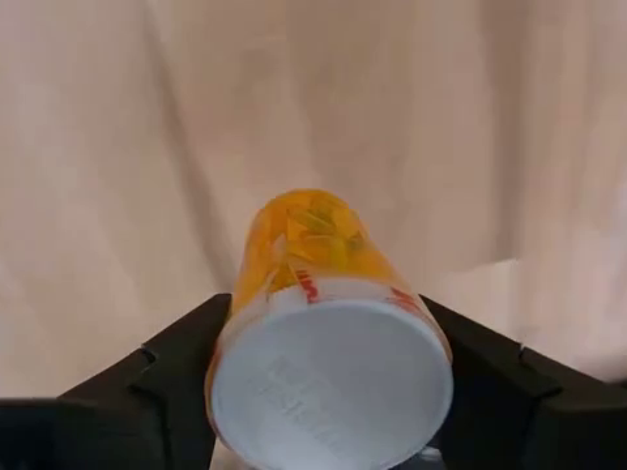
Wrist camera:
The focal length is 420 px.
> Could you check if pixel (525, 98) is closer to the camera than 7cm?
no
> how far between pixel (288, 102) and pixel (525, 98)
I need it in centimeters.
10.0
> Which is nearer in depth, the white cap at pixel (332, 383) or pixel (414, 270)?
white cap at pixel (332, 383)
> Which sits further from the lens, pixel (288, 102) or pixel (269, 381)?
pixel (288, 102)
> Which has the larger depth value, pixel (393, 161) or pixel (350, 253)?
pixel (393, 161)
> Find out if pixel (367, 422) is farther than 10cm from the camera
no
